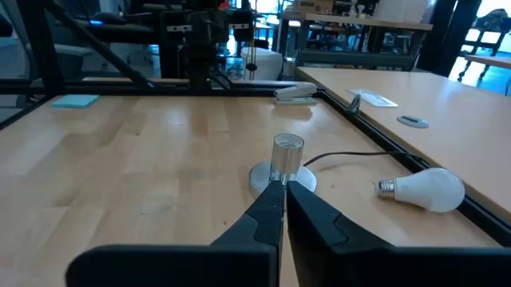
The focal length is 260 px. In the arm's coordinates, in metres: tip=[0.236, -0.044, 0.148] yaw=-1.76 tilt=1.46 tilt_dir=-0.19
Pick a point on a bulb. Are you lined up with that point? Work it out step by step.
Bulb: pixel (421, 190)
Where the gripper would land if lowered straight down: below the image
Offset right in the image ≈ 0.218 m
Offset up in the image ≈ 0.192 m
Image right, in the arm's axes = (cos(yaw), sin(yaw)) = (cos(-1.76), sin(-1.76)) = (-0.188, -0.982)
Image up, in the arm's axes = (-sin(yaw), cos(yaw)) = (0.982, -0.188)
Move = offset right × image right + offset up × image up = 0.218 × (-0.188, -0.982) + 0.192 × (0.982, -0.188) = (0.148, -0.250) m
Goal = tip + move = (0.236, -0.044) + (0.148, -0.250) = (0.384, -0.294) m
Distance to move = √(0.148² + (-0.250)²) = 0.291 m
Lined up (within 0.02 m)? 0.291 ≥ 0.02, so no
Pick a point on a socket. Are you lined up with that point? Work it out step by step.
Socket: pixel (285, 163)
Where the gripper would land if lowered straight down: below the image
Offset right in the image ≈ 0.031 m
Offset up in the image ≈ 0.204 m
Image right, in the arm's axes = (cos(yaw), sin(yaw)) = (cos(-1.76), sin(-1.76)) = (-0.188, -0.982)
Image up, in the arm's axes = (-sin(yaw), cos(yaw)) = (0.982, -0.188)
Move = offset right × image right + offset up × image up = 0.031 × (-0.188, -0.982) + 0.204 × (0.982, -0.188) = (0.194, -0.069) m
Goal = tip + move = (0.236, -0.044) + (0.194, -0.069) = (0.430, -0.113) m
Distance to move = √(0.194² + (-0.069)²) = 0.206 m
Lined up (within 0.02 m)? 0.206 ≥ 0.02, so no
